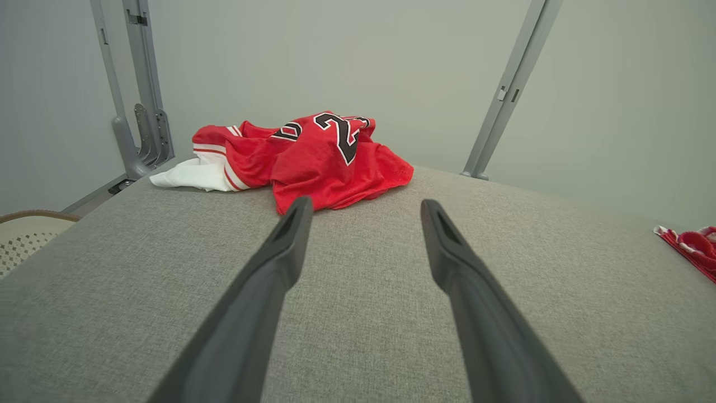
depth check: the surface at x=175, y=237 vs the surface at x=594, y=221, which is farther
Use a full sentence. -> Looking at the surface at x=175, y=237 and the surface at x=594, y=221, the one further back is the surface at x=594, y=221.
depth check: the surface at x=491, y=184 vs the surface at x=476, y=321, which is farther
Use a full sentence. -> Looking at the surface at x=491, y=184 and the surface at x=476, y=321, the one further back is the surface at x=491, y=184.
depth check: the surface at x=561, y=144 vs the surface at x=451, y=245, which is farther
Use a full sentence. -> Looking at the surface at x=561, y=144 and the surface at x=451, y=245, the one further back is the surface at x=561, y=144.
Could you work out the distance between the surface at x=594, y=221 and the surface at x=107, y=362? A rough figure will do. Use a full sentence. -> The surface at x=107, y=362 lies at a distance from the surface at x=594, y=221 of about 57 cm.
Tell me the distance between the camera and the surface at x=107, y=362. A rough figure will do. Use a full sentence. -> The z-distance from the camera to the surface at x=107, y=362 is 16 cm.
